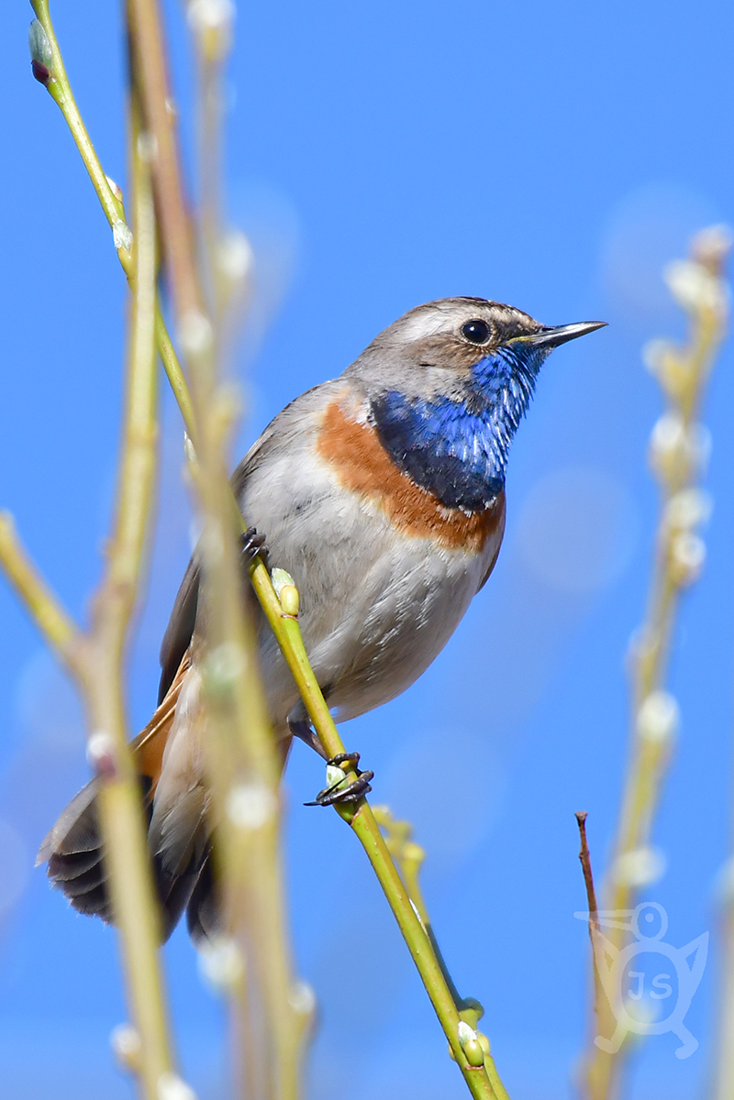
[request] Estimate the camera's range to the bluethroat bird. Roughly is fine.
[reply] Close to 318 millimeters.
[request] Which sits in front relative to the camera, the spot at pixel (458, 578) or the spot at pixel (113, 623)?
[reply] Should be the spot at pixel (113, 623).
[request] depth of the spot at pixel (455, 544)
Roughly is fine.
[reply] The camera is 325 millimeters from the spot at pixel (455, 544).
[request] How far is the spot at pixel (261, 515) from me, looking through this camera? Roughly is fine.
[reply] Roughly 318 millimeters.
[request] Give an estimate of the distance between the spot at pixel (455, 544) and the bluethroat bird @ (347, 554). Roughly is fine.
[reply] Looks like 20 millimeters.
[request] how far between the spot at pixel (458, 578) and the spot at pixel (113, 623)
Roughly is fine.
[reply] Just about 166 millimeters.
